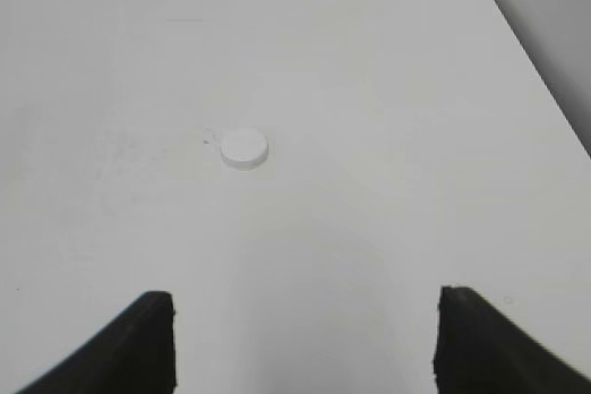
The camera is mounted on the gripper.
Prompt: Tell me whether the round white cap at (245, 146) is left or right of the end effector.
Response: Left

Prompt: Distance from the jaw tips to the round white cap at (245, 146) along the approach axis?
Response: 13.9 inches

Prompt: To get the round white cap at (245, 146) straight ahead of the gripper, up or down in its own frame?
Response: Down

